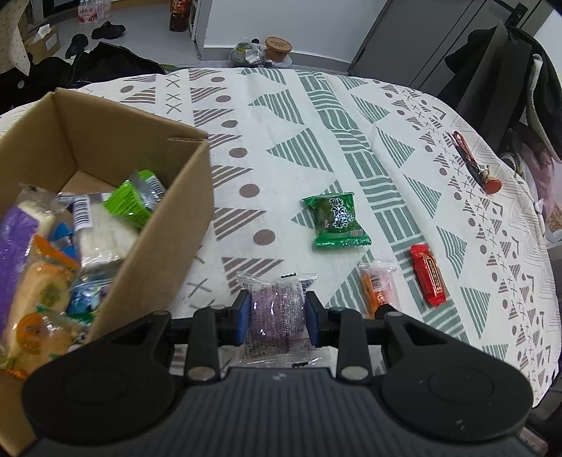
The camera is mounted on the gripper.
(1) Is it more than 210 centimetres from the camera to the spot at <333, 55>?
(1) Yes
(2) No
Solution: 2
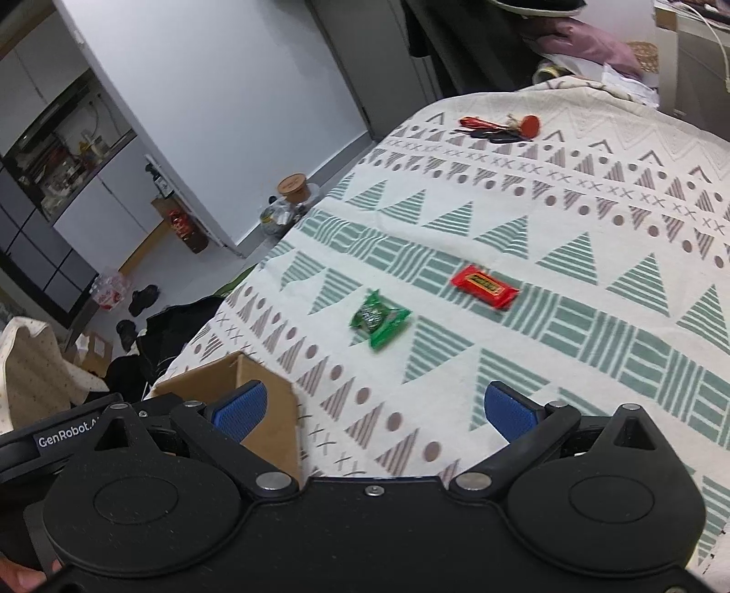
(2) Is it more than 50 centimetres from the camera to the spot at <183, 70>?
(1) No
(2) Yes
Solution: 2
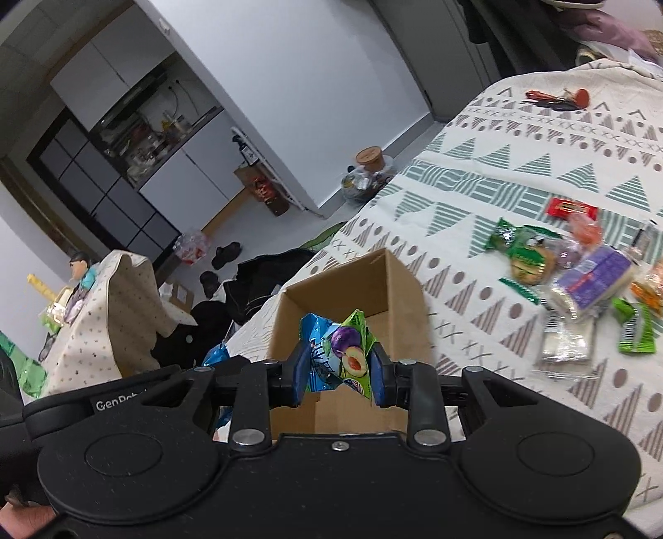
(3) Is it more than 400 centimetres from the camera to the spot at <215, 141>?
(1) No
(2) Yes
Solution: 1
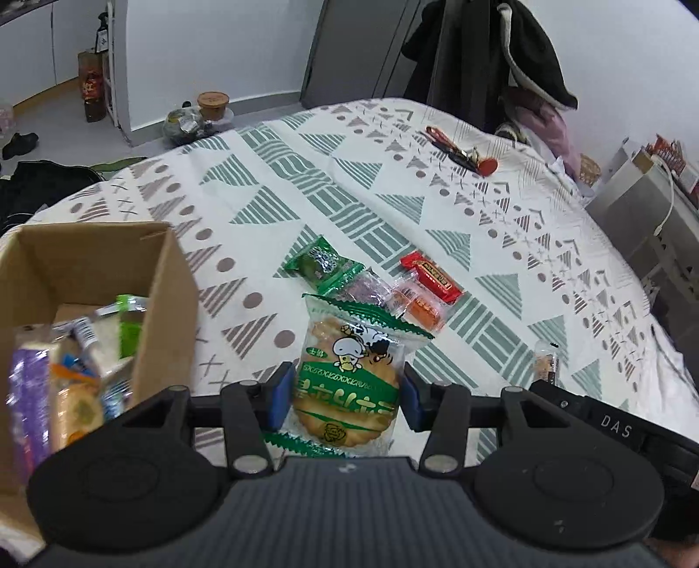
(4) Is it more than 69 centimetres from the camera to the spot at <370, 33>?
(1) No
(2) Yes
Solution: 2
